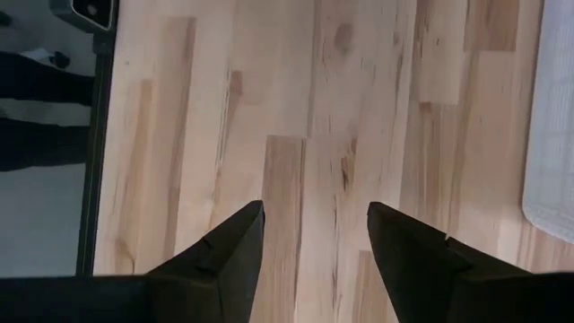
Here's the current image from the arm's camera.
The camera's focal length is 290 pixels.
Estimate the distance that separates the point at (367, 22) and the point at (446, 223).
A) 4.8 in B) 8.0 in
B
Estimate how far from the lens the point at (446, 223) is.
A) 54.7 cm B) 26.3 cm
B
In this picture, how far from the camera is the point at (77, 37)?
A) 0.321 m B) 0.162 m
A
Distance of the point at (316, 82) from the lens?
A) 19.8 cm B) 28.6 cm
B
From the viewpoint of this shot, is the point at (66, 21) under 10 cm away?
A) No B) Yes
A
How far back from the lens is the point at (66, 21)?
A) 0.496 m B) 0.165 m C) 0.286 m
C
